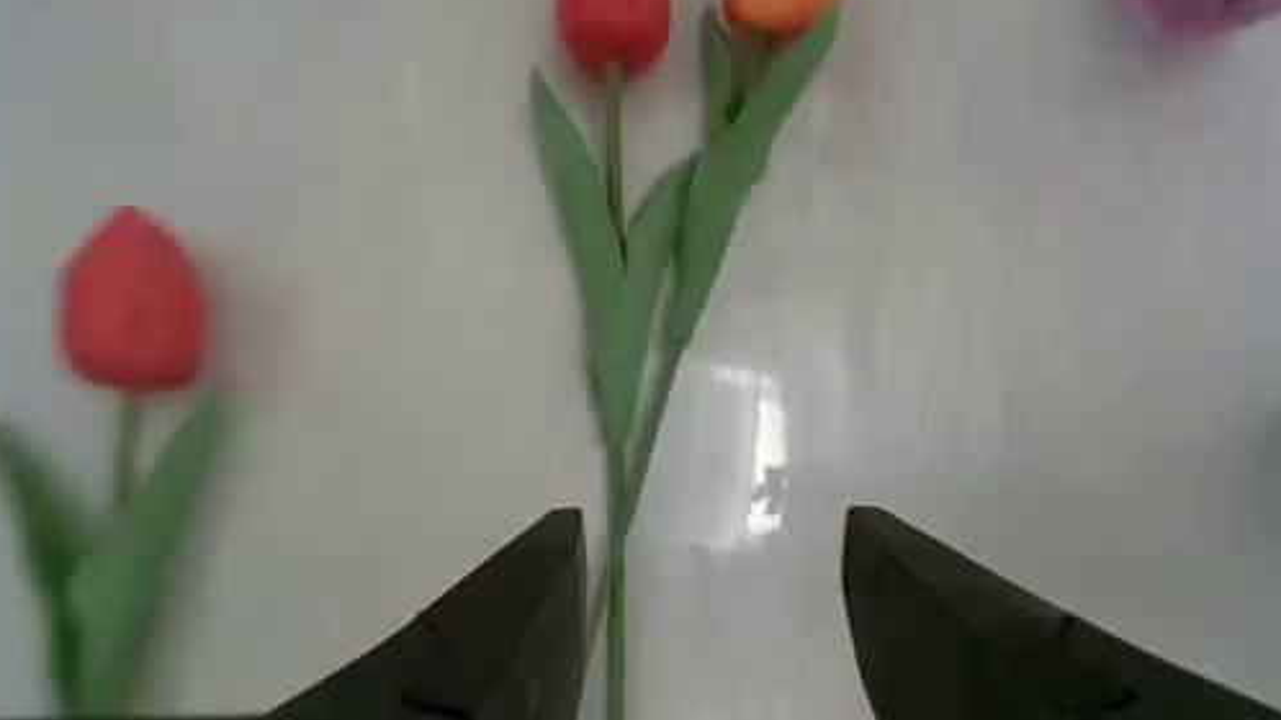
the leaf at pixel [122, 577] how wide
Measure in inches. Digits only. 0.7
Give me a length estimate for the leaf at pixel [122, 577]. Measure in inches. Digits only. 2.9
